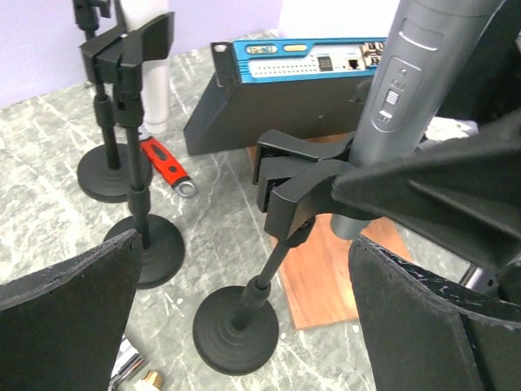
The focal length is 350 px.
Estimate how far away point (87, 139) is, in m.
0.577
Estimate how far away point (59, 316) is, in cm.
8.6
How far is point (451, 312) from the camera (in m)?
0.071
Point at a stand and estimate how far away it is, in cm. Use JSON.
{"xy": [103, 167], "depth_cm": 53.1}
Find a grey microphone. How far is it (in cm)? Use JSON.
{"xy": [439, 26], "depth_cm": 13.0}
